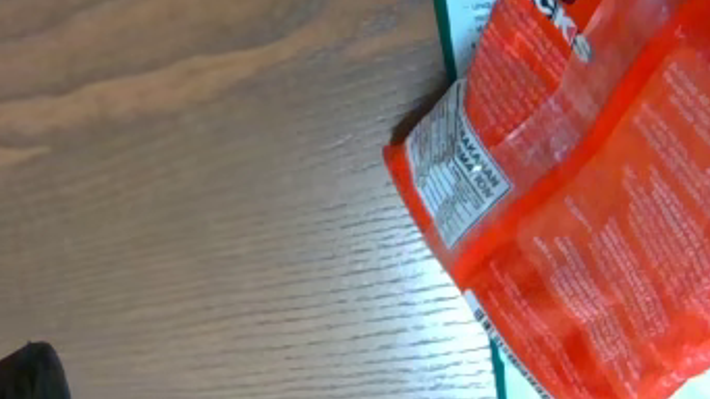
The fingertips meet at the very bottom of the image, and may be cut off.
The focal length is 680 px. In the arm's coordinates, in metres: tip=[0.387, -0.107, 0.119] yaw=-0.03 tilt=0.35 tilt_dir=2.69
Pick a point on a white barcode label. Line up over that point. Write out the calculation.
White barcode label: at (459, 177)
Where the gripper would land: (485, 210)
Offset right in the picture: about -0.007 m
Offset up in the picture: about 0.006 m
Picture right, in the arm's axes = (cos(yaw), sin(yaw)) = (cos(-0.03), sin(-0.03)) = (1.000, -0.030)
Picture up, in the arm's axes = (-sin(yaw), cos(yaw)) = (0.030, 1.000)
Move = offset right * picture right + offset up * picture up = -0.007 * (1.000, -0.030) + 0.006 * (0.030, 1.000) = (-0.007, 0.006) m
New position = tip + move = (0.387, -0.107) + (-0.007, 0.006) = (0.380, -0.101) m
Length of the move = sqrt((-0.007)^2 + 0.006^2) = 0.009 m
Lined up to begin with (within 0.02 m)? 0.009 < 0.02, so yes
